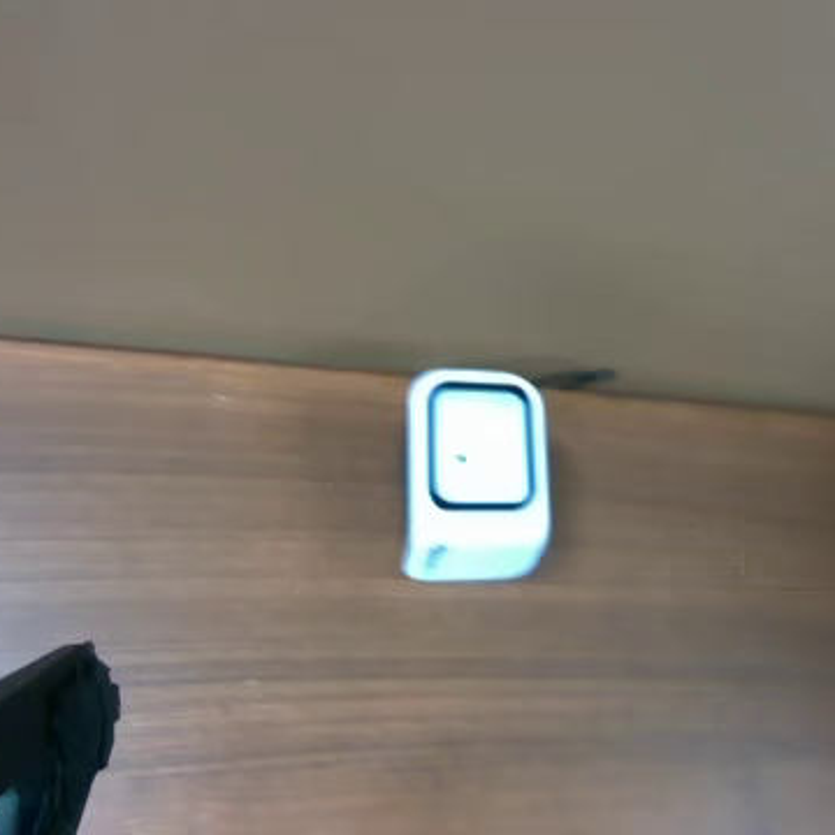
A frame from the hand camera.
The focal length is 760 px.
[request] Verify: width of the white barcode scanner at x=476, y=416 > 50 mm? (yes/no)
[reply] yes
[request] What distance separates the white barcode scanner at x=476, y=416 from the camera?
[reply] Close to 49.2 cm.
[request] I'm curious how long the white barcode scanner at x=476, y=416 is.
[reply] About 14.1 cm, I think.
